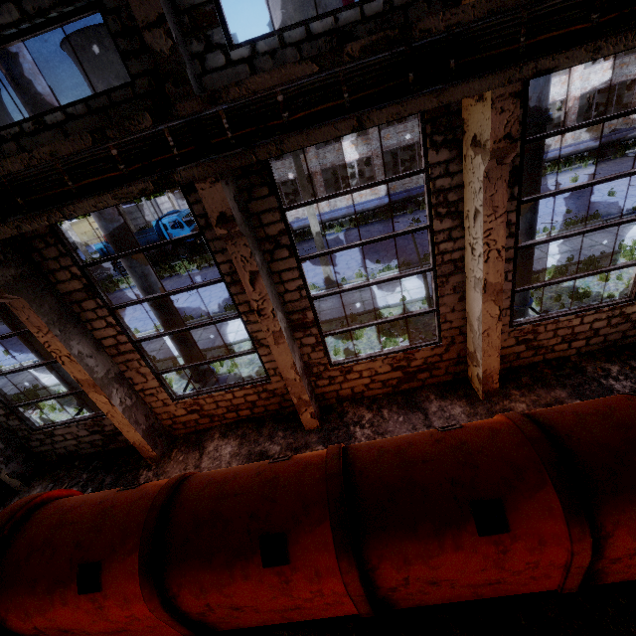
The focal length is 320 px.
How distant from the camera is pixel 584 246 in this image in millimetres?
13242

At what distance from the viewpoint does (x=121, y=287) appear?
25609 millimetres

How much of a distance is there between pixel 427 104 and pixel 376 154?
67.7 feet

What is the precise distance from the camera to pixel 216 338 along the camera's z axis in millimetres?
14922

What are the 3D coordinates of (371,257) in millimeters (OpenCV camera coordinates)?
(3009, -3403, 18000)

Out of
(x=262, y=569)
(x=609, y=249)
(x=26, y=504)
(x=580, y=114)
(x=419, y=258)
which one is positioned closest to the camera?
(x=262, y=569)

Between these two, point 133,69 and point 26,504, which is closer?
point 133,69

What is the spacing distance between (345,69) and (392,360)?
613 centimetres

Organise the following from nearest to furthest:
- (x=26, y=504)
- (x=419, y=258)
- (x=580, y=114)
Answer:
(x=26, y=504) < (x=419, y=258) < (x=580, y=114)

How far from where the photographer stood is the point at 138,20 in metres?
4.34

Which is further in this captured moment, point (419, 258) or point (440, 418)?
point (419, 258)

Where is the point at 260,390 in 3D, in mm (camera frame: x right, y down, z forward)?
(-1557, 1963, 8664)

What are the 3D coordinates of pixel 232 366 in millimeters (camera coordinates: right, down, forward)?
(-3373, 1891, 12477)

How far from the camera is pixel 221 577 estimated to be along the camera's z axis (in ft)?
15.2

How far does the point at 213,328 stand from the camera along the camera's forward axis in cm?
1584

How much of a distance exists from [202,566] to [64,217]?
5884 millimetres

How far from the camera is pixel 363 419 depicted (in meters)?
8.27

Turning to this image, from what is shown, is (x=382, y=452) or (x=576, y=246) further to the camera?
(x=576, y=246)

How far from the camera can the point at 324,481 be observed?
490 centimetres

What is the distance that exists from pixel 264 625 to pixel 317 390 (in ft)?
15.5

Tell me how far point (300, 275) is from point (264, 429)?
14.8 feet

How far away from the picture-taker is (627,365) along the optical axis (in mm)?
7637

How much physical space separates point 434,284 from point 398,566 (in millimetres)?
5225
